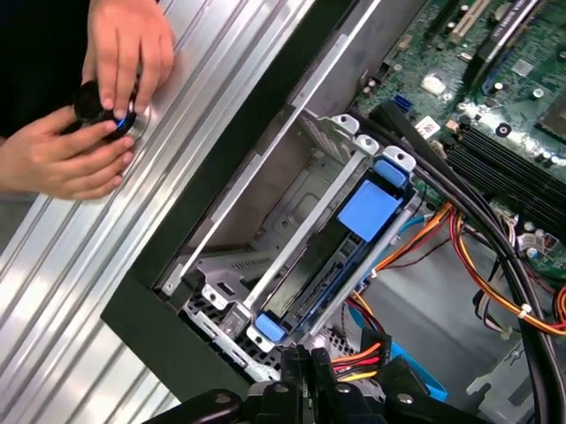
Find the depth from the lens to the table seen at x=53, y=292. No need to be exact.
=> 43 centimeters
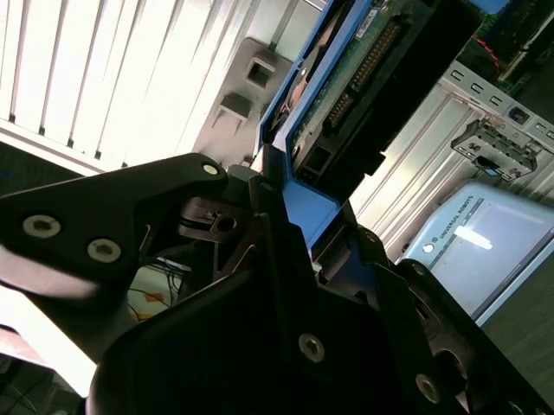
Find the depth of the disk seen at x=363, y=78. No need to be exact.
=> 12 centimeters
